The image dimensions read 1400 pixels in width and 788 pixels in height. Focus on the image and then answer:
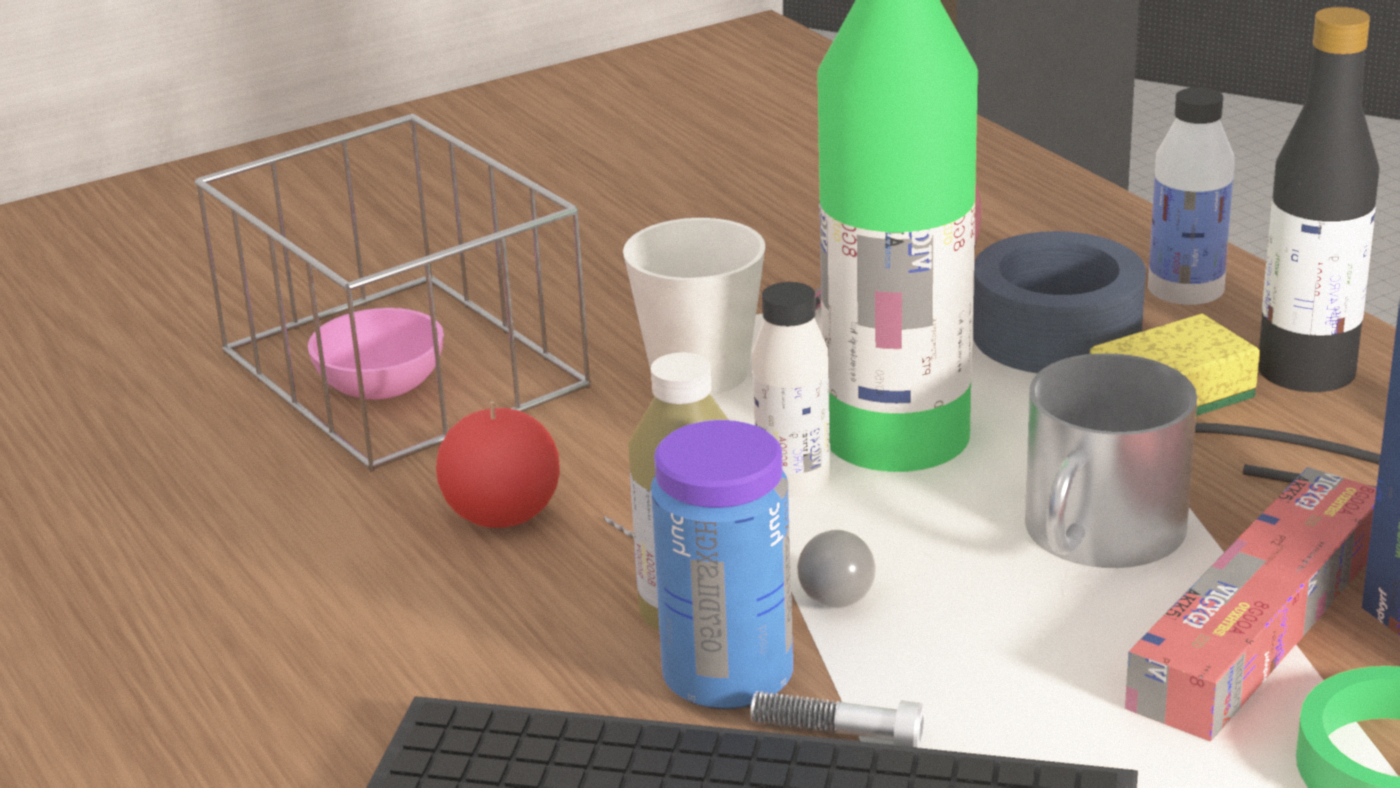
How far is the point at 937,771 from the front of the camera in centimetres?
107.4

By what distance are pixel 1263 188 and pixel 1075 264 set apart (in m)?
2.043

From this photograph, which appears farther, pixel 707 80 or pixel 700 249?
pixel 707 80

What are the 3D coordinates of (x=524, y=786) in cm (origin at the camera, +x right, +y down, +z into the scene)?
(-8.3, 18.5, 107.9)

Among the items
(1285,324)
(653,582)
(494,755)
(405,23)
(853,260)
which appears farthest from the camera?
(405,23)

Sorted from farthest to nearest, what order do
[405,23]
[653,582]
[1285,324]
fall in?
[405,23]
[1285,324]
[653,582]

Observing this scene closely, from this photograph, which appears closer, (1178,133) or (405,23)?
(1178,133)

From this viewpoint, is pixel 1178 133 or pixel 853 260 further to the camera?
pixel 1178 133

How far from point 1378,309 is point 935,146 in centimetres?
200.2

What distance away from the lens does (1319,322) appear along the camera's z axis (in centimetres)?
137.8

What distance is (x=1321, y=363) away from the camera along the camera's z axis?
1392 mm

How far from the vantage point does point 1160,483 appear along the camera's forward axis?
1224mm

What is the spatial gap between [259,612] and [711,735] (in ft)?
0.932

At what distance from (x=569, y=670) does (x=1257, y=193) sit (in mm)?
2449

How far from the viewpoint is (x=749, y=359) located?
1443 mm

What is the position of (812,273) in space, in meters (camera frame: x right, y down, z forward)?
(0.077, -0.083, 1.572)

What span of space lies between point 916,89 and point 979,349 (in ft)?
0.926

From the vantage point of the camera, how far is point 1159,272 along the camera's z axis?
1510 millimetres

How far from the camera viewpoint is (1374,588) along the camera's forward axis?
3.900 ft

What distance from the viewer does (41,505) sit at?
134.8 centimetres

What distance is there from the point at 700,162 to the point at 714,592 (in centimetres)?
69.1

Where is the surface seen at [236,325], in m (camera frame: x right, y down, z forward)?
(-0.311, -0.046, 1.539)

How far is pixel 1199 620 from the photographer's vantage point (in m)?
1.137
